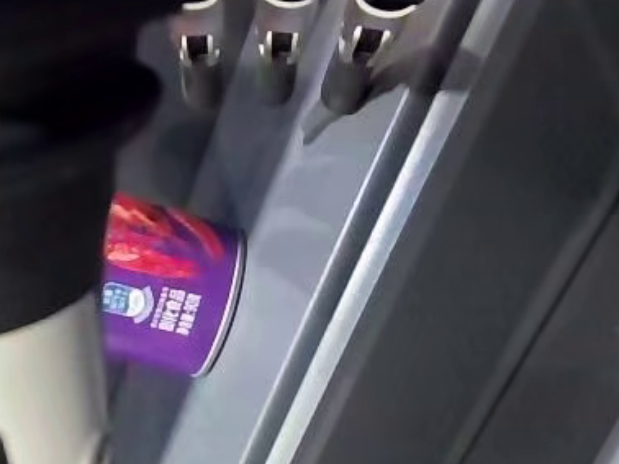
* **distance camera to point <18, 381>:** 0.07 meters
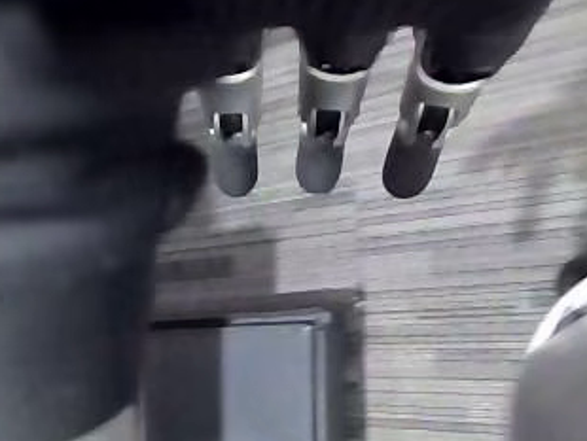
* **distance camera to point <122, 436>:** 0.10 meters
